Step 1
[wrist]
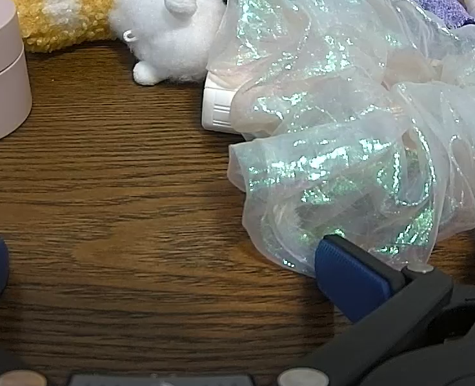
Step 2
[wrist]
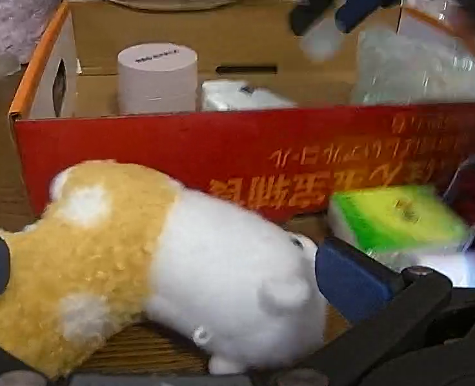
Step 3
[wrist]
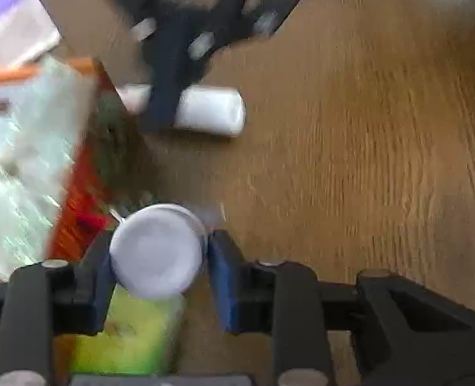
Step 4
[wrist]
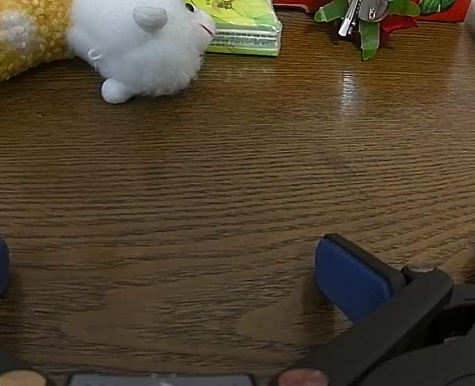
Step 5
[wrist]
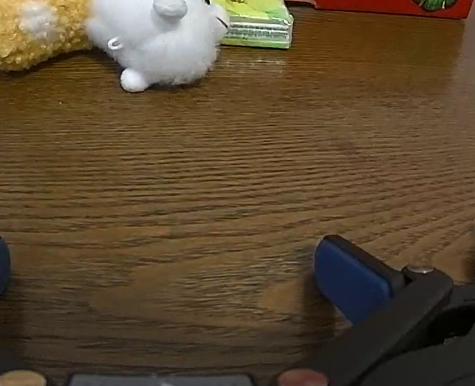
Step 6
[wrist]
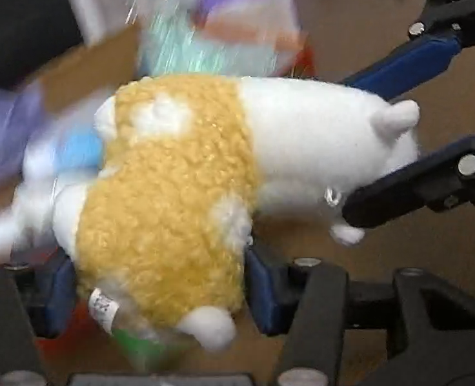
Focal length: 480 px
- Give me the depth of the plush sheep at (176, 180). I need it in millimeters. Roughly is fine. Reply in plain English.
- The picture puts the plush sheep at (176, 180) at a depth of 143 mm.
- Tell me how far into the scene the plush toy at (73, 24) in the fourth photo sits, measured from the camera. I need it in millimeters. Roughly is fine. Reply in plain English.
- Along the camera's viewing axis, the plush toy at (73, 24) in the fourth photo is 209 mm out.
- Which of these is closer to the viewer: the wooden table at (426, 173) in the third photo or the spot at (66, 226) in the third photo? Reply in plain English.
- Of the wooden table at (426, 173) in the third photo and the spot at (66, 226) in the third photo, the one in front from the camera's view is the spot at (66, 226) in the third photo.
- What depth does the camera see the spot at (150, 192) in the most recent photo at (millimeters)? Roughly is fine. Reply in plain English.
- The spot at (150, 192) in the most recent photo is at a depth of 140 mm.
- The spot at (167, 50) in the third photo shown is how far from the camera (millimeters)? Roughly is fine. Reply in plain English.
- The estimated depth of the spot at (167, 50) in the third photo shown from the camera is 197 mm.
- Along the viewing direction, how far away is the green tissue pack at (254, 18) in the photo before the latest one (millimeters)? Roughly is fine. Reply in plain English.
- The camera's distance to the green tissue pack at (254, 18) in the photo before the latest one comes out to 257 mm.
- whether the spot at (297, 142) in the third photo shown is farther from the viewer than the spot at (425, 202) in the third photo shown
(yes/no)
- Yes
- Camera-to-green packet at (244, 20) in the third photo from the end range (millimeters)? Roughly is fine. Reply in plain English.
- The camera is separated from the green packet at (244, 20) in the third photo from the end by 248 mm.
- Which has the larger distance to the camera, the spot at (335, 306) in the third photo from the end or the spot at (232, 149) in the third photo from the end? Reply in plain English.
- Between the spot at (232, 149) in the third photo from the end and the spot at (335, 306) in the third photo from the end, the one that lies farther from the camera is the spot at (232, 149) in the third photo from the end.
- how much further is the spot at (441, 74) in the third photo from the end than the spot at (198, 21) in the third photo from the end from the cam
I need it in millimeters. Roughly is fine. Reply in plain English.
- The camera's distance to the spot at (441, 74) in the third photo from the end is greater than its distance to the spot at (198, 21) in the third photo from the end by 53 mm.
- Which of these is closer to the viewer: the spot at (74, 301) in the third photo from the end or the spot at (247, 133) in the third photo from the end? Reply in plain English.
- Between the spot at (74, 301) in the third photo from the end and the spot at (247, 133) in the third photo from the end, the lens is nearest to the spot at (74, 301) in the third photo from the end.
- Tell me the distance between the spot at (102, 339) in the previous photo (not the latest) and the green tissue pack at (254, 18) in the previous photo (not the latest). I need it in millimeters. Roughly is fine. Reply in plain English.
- Taking depth into account, the spot at (102, 339) in the previous photo (not the latest) and the green tissue pack at (254, 18) in the previous photo (not the latest) are 191 mm apart.
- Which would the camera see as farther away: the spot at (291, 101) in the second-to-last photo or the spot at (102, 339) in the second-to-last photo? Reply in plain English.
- Of the spot at (291, 101) in the second-to-last photo and the spot at (102, 339) in the second-to-last photo, the one sitting further away is the spot at (291, 101) in the second-to-last photo.
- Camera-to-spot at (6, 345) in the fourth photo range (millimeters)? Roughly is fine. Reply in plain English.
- The depth of the spot at (6, 345) in the fourth photo is 131 mm.
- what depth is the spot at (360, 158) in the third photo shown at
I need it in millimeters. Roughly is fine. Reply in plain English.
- The estimated depth of the spot at (360, 158) in the third photo shown from the camera is 298 mm.
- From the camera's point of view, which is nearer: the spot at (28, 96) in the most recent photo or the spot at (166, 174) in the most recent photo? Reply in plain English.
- Of the spot at (166, 174) in the most recent photo and the spot at (28, 96) in the most recent photo, the one nearer the lens is the spot at (166, 174) in the most recent photo.
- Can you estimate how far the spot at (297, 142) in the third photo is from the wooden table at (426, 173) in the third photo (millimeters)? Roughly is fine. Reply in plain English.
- The distance of the wooden table at (426, 173) in the third photo from the spot at (297, 142) in the third photo is about 87 mm.
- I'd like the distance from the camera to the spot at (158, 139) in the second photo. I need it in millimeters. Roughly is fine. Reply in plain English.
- As far as I can tell, the spot at (158, 139) in the second photo is 207 mm from the camera.
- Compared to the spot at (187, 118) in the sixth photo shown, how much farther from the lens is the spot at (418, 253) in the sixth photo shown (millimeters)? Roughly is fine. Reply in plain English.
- With the spot at (187, 118) in the sixth photo shown set to zero depth, the spot at (418, 253) in the sixth photo shown sits at 113 mm.
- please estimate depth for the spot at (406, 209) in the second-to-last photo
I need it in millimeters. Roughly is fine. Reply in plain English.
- As far as I can tell, the spot at (406, 209) in the second-to-last photo is 190 mm from the camera.
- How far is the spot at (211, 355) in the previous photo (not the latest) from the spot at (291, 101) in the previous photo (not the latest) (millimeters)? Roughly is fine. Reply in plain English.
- The distance of the spot at (211, 355) in the previous photo (not the latest) from the spot at (291, 101) in the previous photo (not the latest) is about 137 mm.
